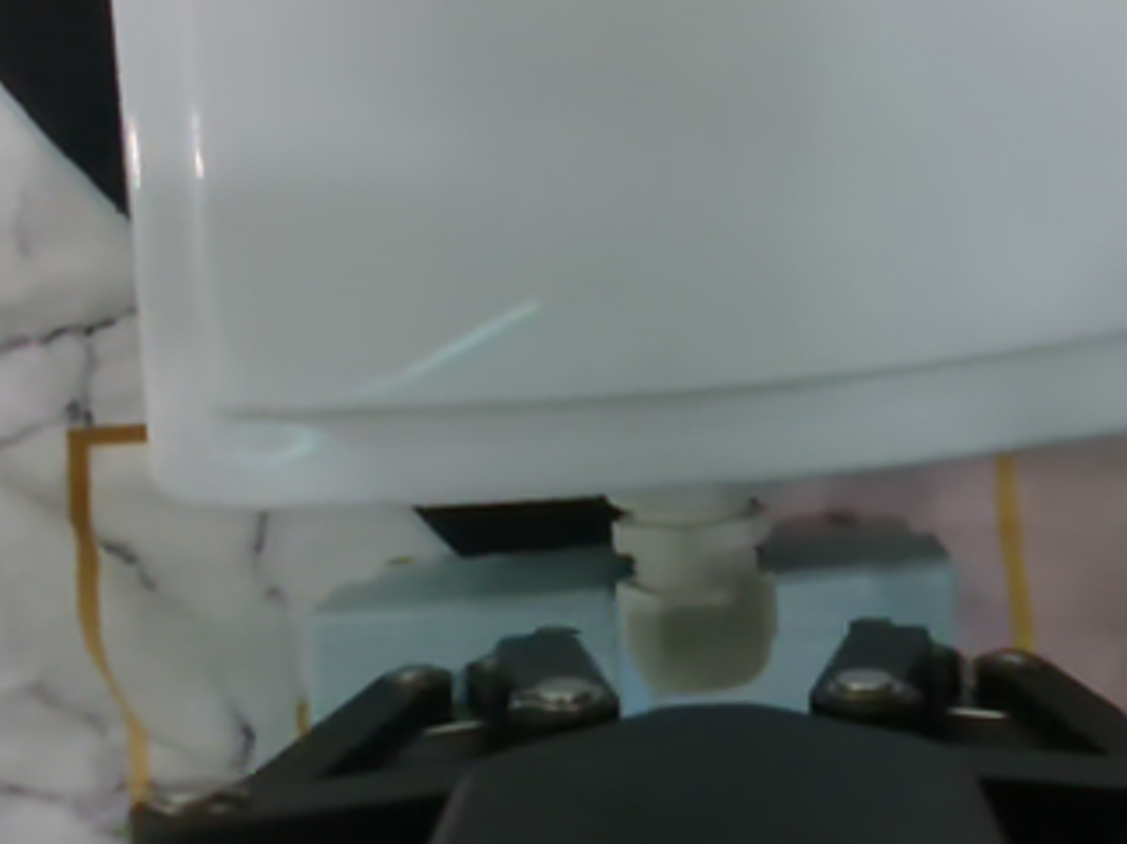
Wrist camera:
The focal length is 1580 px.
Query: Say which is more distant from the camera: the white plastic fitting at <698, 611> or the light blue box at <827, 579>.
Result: light blue box
